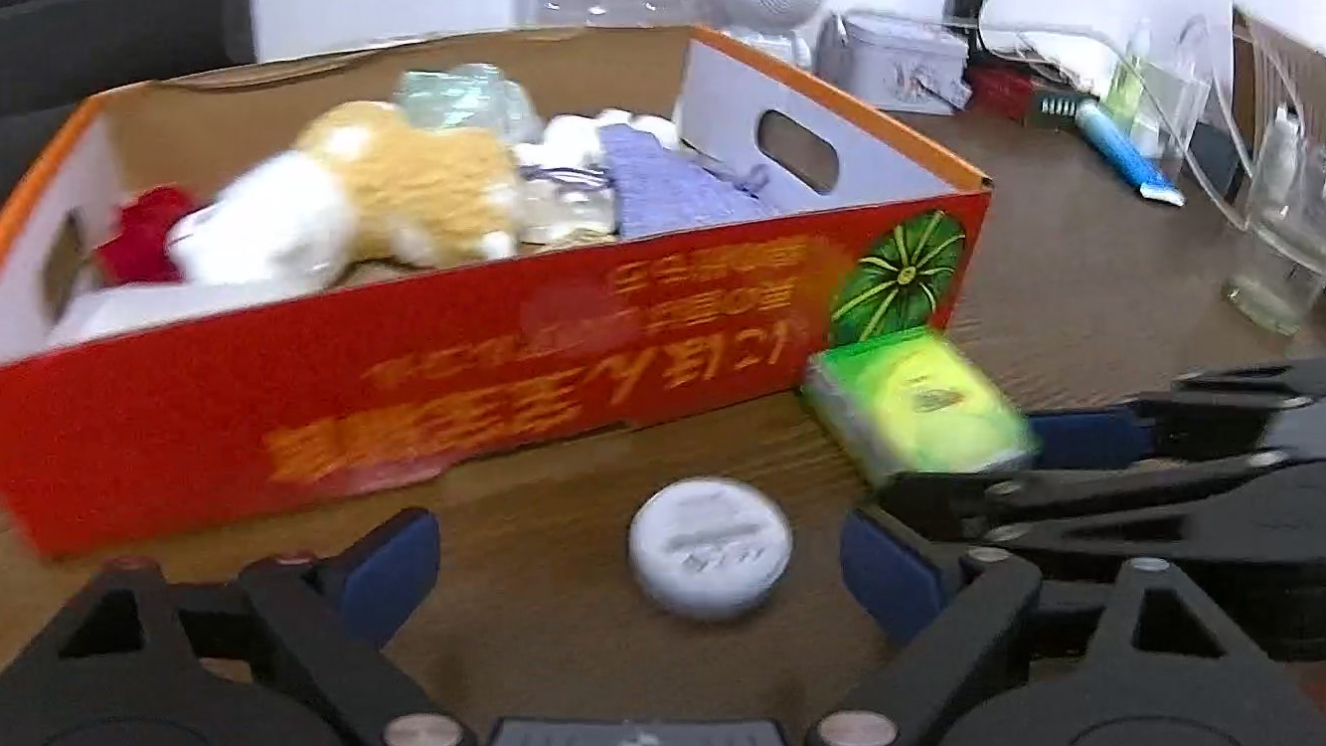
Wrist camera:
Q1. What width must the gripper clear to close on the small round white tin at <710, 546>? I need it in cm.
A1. ~4.1cm

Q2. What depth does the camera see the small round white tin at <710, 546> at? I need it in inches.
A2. ~7.1in

